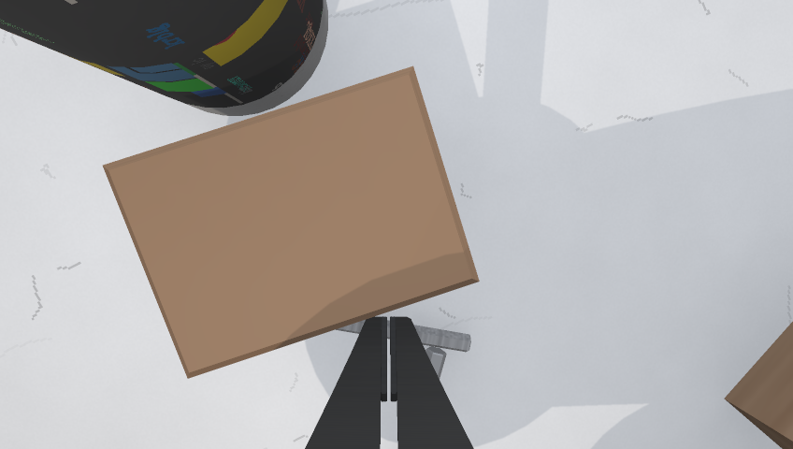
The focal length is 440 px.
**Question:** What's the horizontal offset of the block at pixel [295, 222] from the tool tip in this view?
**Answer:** Left by 1.5 centimeters

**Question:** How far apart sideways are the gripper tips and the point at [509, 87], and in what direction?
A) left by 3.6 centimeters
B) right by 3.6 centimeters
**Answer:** B

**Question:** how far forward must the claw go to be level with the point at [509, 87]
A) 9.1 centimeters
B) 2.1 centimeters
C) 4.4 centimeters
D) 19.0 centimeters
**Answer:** C

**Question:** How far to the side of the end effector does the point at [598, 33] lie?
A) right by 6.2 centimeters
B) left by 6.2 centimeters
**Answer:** A

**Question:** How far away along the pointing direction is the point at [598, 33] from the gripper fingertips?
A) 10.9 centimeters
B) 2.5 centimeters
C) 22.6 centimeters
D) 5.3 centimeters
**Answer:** D

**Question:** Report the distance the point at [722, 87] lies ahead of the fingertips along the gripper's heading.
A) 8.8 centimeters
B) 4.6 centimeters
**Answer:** B

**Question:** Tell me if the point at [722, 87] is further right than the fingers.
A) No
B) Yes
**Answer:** B

